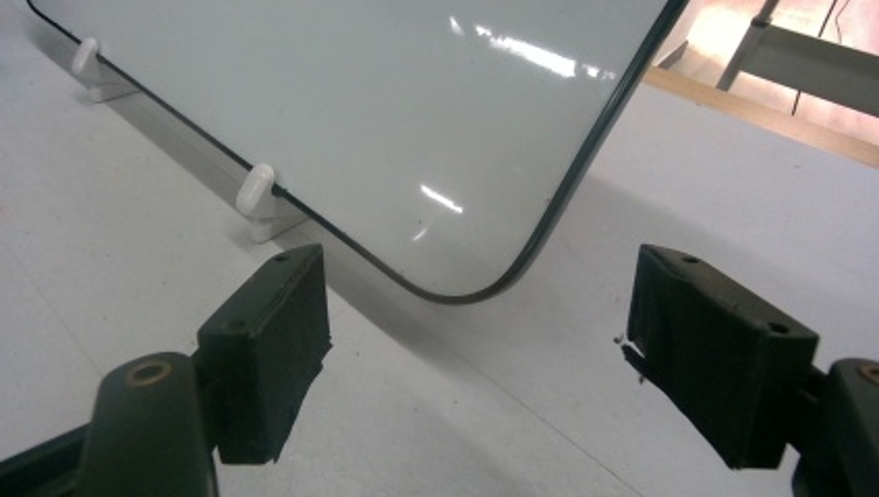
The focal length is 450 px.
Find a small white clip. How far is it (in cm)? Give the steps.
Pixel: (272, 216)
Edge pixels: (244, 179), (280, 230)
Size in pixels = √((280 − 244)² + (230 − 179)²) = 62 px
Actual size ≈ 2.8 cm
Distance = focal length × actual size ÷ size in pixels = 450 × 2.8 ÷ 62 = 20.3 cm
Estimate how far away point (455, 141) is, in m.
0.160
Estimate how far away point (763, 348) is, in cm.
6.6
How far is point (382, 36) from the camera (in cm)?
17.5
